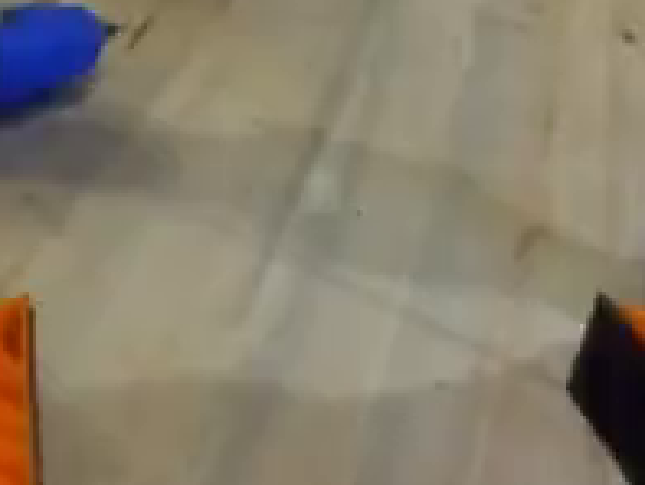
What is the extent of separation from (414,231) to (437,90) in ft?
0.525

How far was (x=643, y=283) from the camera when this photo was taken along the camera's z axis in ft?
1.889

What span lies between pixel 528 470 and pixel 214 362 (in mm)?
115

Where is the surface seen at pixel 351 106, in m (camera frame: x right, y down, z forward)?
(0.014, -0.073, 0.666)

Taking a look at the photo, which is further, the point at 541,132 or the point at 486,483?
the point at 541,132

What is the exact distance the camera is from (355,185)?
1.944 ft

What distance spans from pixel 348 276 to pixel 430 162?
126 mm

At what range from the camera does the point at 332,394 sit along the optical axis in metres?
0.454

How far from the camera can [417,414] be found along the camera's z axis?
0.457 m

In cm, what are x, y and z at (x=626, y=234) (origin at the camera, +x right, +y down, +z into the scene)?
(13.8, -0.3, 61.2)

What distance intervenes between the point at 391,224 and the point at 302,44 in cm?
19.4

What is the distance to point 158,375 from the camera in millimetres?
437

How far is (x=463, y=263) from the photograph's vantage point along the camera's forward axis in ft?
1.817

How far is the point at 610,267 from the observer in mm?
584

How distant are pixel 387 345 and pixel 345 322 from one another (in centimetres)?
1.9

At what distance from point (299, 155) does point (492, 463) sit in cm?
21.3

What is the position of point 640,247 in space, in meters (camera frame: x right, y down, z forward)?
(0.142, 0.003, 0.605)

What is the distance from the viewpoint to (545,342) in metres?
0.518

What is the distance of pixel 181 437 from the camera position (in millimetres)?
411
